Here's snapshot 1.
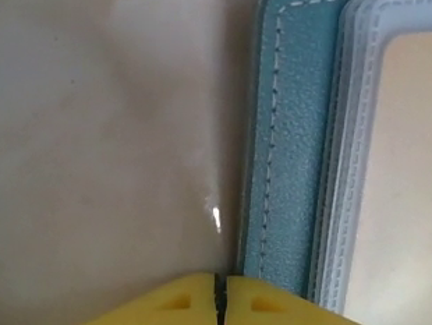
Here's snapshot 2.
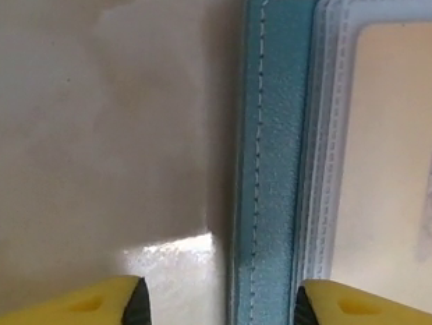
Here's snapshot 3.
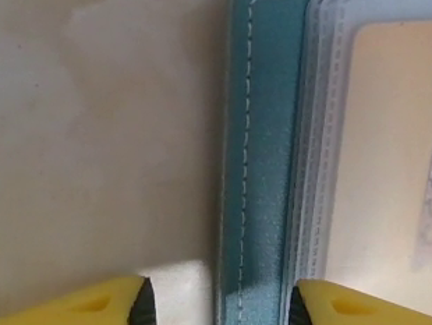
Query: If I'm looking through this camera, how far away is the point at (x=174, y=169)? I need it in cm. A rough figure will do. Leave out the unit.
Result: 9
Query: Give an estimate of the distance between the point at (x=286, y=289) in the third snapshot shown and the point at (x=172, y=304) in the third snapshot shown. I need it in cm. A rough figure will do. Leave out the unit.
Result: 2
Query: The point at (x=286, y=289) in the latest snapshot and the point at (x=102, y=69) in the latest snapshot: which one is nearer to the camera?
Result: point at (x=102, y=69) in the latest snapshot
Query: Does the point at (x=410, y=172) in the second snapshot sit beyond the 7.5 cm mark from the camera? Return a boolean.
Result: True
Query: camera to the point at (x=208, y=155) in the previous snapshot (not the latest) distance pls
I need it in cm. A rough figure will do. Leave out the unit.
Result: 10
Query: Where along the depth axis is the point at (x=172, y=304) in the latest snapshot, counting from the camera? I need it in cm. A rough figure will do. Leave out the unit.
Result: 10
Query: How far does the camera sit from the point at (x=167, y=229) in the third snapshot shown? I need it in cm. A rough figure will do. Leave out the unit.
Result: 10
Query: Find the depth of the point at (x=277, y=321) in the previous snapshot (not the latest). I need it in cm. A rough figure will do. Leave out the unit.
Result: 12
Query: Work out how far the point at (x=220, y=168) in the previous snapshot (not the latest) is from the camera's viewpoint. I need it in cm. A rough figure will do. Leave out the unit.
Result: 11
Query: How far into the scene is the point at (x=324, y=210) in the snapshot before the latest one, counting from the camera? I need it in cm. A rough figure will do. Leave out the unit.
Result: 11
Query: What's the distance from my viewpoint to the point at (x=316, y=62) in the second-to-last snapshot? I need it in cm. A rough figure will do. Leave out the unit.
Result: 10
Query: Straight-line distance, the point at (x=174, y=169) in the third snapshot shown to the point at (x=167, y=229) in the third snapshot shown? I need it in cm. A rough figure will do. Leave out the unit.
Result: 1
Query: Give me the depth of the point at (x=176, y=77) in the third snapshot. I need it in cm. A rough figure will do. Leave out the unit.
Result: 9
